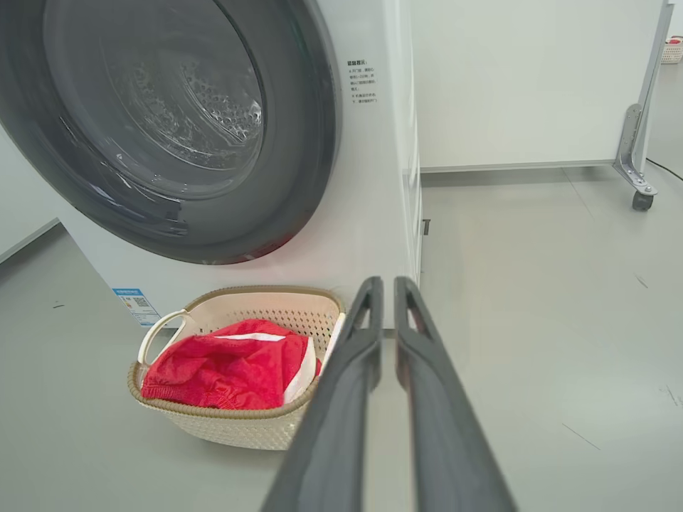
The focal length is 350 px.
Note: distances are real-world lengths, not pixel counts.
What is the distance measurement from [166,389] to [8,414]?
0.473 meters

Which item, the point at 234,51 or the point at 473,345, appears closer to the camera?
the point at 234,51

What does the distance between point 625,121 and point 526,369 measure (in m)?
0.768

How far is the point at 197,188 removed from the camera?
1.740ft

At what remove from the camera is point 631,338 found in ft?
1.758

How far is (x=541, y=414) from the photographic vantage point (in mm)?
467

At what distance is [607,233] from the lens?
2.511 feet

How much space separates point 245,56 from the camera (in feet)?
1.379

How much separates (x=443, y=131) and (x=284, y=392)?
804mm

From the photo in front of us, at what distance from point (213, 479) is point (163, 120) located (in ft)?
1.640

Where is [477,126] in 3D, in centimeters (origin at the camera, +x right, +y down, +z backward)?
(37.7, -36.1, -93.9)

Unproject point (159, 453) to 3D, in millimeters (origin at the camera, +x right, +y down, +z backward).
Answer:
(-273, 296, -539)

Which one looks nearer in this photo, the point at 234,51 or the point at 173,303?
the point at 234,51

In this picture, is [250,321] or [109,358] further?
[109,358]

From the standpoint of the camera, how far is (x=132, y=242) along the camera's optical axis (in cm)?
54.3

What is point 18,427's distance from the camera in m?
0.633

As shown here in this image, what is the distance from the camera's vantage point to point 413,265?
55.9 cm
